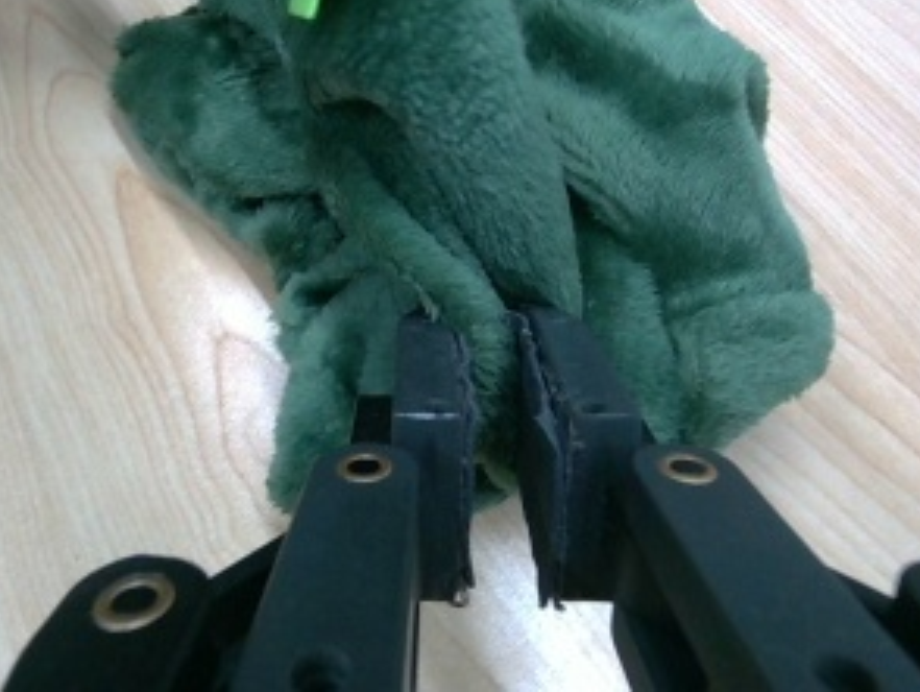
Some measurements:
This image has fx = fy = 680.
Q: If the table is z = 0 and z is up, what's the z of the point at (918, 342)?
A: About 0.0 inches
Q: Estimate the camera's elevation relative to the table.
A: About 5.6 inches
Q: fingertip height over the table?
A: About 1.6 inches
